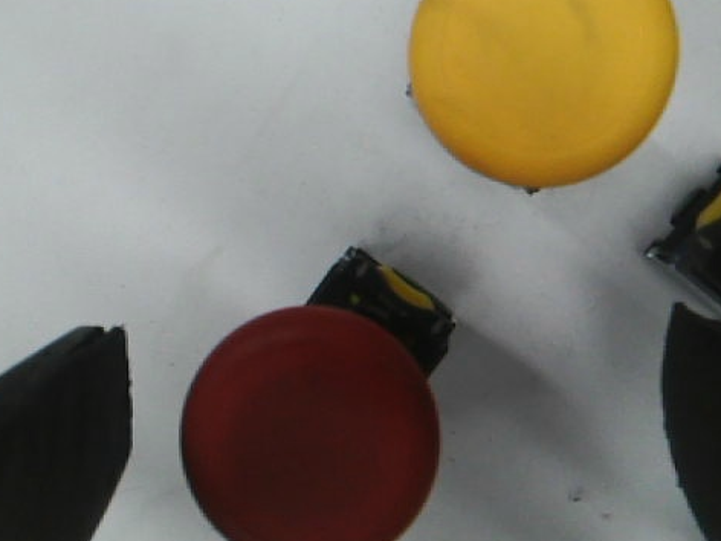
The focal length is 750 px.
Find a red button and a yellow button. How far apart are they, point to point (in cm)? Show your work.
Red button: at (310, 437), depth ≈ 10.9 cm
Yellow button: at (546, 51), depth ≈ 10.5 cm
Gap in the image plane ≈ 6.5 cm
Depth gap = 10.9 − 10.5 = 0.4 cm
Distance = √(gap in the image plane² + depth gap²) = √(6.5² + 0.4²) = 6.5 cm
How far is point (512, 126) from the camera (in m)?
0.106
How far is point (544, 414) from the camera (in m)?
0.181
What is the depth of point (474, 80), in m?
0.106
